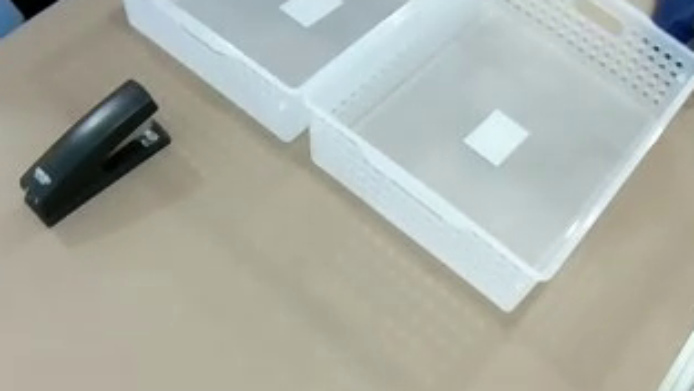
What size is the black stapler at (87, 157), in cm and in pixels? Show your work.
True size ≈ 11.7 cm
Endpoints: (27, 203), (156, 106)
Size in the image = √((156 − 27)² + (203 − 106)²) = 161 px
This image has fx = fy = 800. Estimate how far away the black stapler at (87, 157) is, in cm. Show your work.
Distance from the camera = focal length × true size / size in the image = 800 × 11.7 / 161 = 58.1 cm
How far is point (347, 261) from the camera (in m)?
0.580
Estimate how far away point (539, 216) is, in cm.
60.8
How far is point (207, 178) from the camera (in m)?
0.609
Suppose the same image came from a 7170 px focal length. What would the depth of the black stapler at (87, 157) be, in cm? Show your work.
Distance from the camera = focal length × true size / size in the image = 7170 × 11.7 / 161 = 521.0 cm
